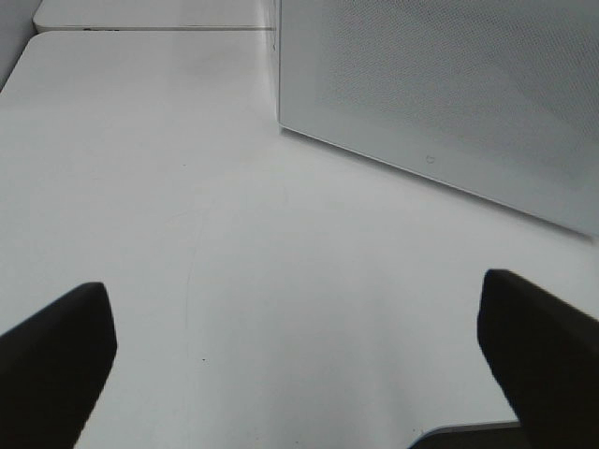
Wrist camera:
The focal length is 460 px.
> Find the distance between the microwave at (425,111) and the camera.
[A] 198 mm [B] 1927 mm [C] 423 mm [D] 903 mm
[C] 423 mm
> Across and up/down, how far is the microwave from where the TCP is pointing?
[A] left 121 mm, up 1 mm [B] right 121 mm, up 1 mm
[B] right 121 mm, up 1 mm
